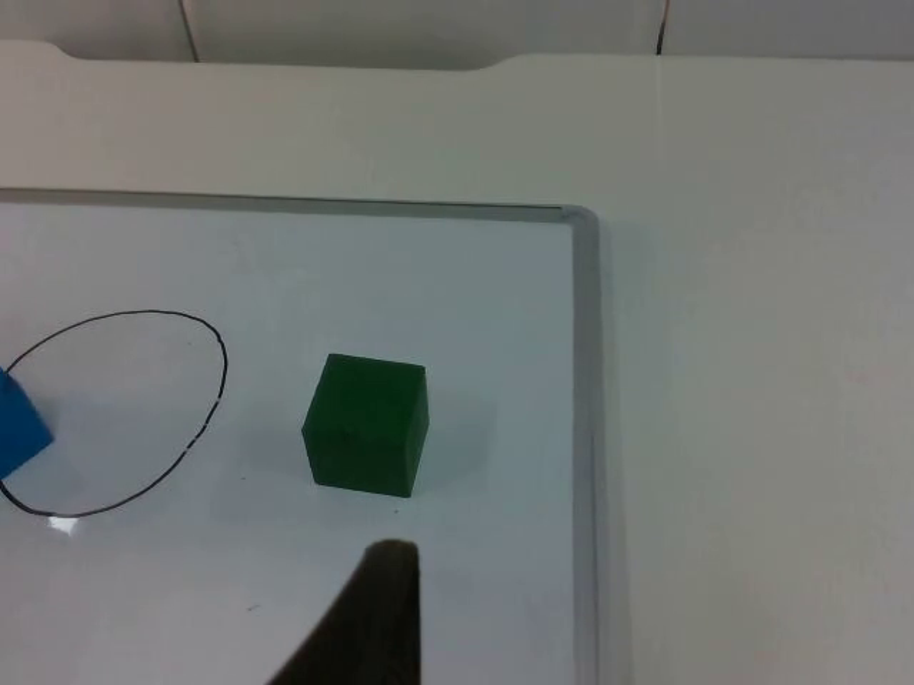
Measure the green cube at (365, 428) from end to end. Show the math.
Actual size ~ 6.5 cm
Edges: (356, 489), (376, 358)
Apparent size = sqrt((376 - 356)**2 + (489 - 358)**2) = 133 px
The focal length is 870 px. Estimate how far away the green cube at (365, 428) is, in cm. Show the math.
Depth = focal length * actual size / apparent size = 870 * 6.5 / 133 = 42.5 cm
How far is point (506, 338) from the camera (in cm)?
50.0
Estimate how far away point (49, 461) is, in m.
0.453
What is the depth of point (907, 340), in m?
0.493
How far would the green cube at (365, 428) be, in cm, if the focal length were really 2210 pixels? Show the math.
Depth = focal length * actual size / apparent size = 2210 * 6.5 / 133 = 108.0 cm
